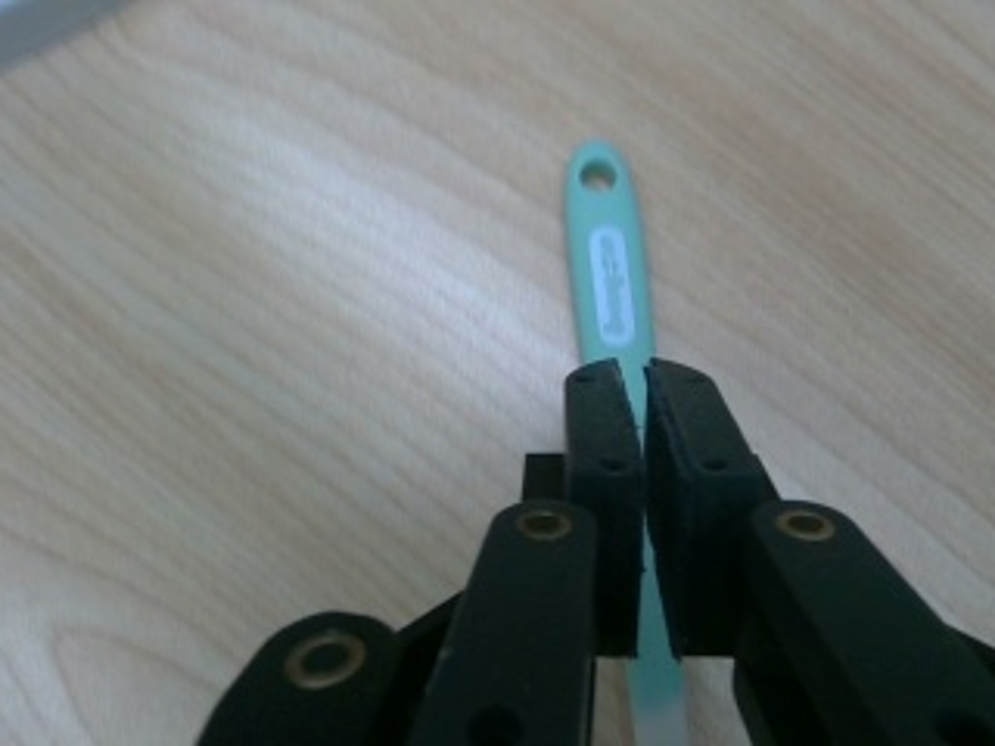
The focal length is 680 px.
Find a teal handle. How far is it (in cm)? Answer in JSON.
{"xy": [604, 231], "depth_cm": 13.7}
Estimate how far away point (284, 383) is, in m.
0.13
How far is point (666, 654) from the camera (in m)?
0.10
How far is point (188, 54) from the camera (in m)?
0.15
